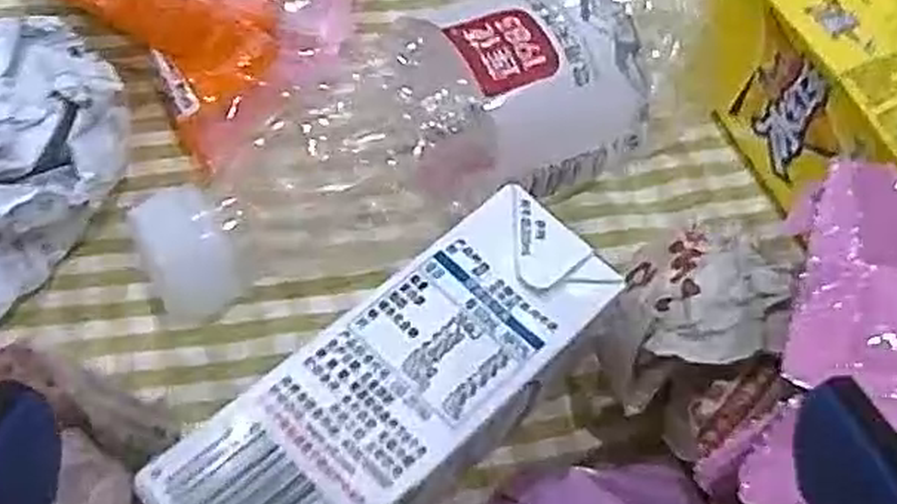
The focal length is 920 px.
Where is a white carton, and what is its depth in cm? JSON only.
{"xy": [432, 368], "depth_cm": 18.2}
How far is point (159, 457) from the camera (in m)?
0.163
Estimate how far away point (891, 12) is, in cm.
31.1
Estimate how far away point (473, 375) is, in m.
0.182
